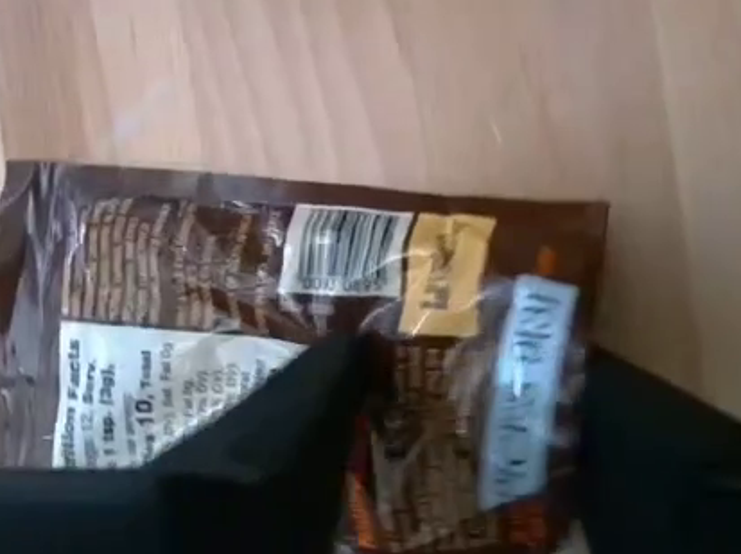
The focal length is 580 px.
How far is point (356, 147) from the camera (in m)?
0.118
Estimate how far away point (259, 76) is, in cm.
12.0
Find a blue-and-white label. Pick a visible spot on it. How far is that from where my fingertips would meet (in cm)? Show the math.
Where the fingertips would meet: at (442, 358), depth ≈ 11.0 cm
Blue-and-white label: at (517, 375), depth ≈ 8.7 cm
Ahead = object depth - fingertip depth = 8.7 - 11.0 = -2.3 cm
Right of the fingertips ≈ 0.9 cm
Down from the fingertips ≈ -0.1 cm
Total distance = sqrt(ahead^2 + right^2 + down^2) = sqrt((-2.3)^2 + 0.9^2 + (-0.1)^2) = 2.5 cm
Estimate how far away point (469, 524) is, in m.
0.091
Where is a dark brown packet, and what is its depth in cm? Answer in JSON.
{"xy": [169, 287], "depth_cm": 10.7}
